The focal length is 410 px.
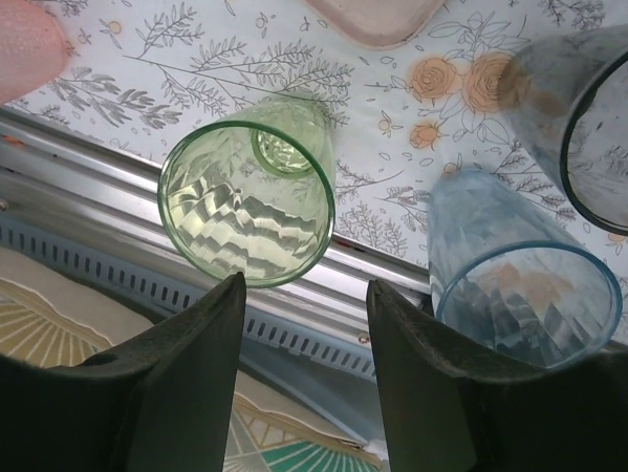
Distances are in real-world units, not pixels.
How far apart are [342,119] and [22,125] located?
0.261 meters

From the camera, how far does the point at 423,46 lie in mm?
272

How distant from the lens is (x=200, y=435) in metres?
0.090

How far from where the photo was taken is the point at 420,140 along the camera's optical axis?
30.1 centimetres

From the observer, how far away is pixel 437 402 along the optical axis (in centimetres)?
6.7

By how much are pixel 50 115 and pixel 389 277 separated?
1.011 ft

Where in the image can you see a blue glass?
(523, 276)

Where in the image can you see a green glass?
[247,204]

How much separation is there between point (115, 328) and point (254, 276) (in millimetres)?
182

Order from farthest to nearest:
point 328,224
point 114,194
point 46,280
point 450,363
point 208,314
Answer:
point 114,194 > point 46,280 > point 328,224 > point 208,314 > point 450,363

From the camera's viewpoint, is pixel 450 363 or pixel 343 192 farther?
pixel 343 192

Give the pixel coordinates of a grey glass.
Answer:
(602, 130)

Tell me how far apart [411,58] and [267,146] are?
0.380 ft

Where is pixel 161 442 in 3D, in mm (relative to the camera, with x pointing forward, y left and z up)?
(68, 25, -34)

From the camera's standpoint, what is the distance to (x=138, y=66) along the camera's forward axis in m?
0.299

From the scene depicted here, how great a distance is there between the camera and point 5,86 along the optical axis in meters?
0.246

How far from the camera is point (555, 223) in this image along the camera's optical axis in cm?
20.6

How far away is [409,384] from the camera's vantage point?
8.6cm

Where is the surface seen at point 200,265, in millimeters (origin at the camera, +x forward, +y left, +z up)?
(202, 56, -15)

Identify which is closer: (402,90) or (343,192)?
(402,90)
